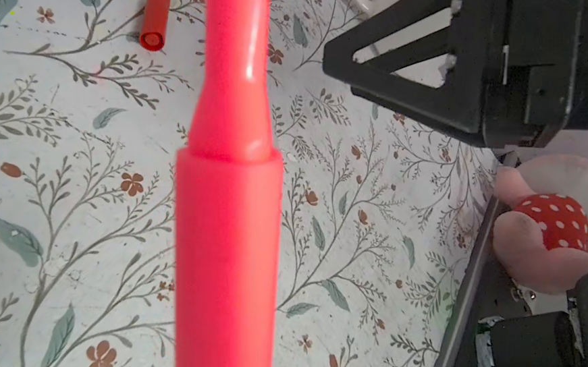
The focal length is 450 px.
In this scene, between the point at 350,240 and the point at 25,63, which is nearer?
the point at 25,63

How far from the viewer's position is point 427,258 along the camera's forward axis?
0.423 metres

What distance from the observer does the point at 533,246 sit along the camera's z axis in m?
0.474

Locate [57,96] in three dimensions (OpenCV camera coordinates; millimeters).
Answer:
(-129, -44, 229)

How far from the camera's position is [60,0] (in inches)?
9.88

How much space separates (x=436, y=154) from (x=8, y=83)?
16.21 inches

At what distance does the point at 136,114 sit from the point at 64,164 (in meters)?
0.056

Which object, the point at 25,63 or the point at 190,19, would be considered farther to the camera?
the point at 190,19

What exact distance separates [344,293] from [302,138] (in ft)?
0.377

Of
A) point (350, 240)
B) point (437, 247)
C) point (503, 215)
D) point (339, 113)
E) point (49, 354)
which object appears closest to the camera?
point (49, 354)

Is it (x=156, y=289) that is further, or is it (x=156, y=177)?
(x=156, y=177)

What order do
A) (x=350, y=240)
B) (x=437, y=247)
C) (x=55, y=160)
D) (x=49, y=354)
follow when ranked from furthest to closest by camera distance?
1. (x=437, y=247)
2. (x=350, y=240)
3. (x=55, y=160)
4. (x=49, y=354)

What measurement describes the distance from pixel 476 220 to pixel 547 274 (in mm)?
79

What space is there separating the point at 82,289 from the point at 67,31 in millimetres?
140

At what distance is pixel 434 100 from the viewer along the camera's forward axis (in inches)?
8.10

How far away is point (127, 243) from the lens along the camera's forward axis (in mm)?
229

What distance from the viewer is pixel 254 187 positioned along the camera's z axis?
0.059m

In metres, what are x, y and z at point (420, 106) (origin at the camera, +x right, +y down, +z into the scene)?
(0.053, -0.031, 0.210)

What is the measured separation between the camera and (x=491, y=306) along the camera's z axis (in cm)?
45.1

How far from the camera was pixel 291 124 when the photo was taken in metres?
0.358

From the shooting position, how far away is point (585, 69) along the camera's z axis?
199 millimetres

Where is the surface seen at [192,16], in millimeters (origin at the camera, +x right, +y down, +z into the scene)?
(-77, -113, 324)
